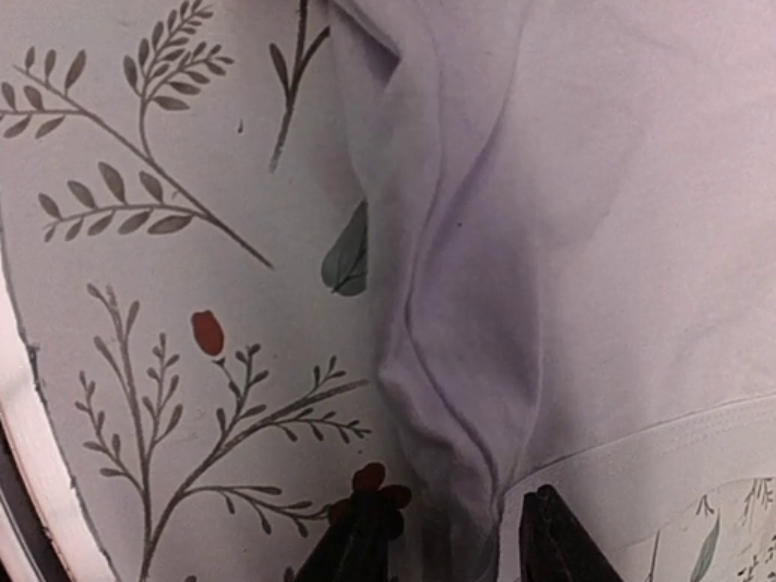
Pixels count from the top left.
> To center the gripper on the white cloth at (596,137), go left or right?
Right
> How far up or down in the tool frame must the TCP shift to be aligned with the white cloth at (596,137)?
Up: 0.061m
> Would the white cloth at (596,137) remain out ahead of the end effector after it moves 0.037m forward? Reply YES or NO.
YES
